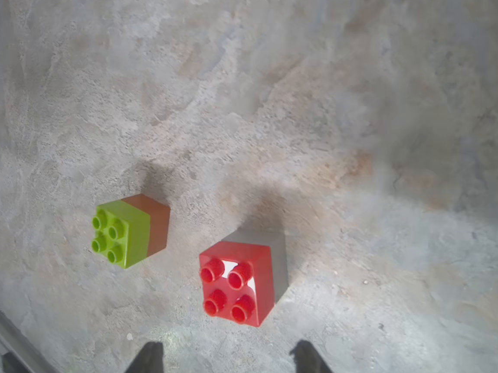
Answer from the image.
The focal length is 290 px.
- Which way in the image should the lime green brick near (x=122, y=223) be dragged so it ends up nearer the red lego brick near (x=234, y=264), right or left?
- Right
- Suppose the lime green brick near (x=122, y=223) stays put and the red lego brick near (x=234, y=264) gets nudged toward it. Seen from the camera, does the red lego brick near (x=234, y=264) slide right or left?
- Left
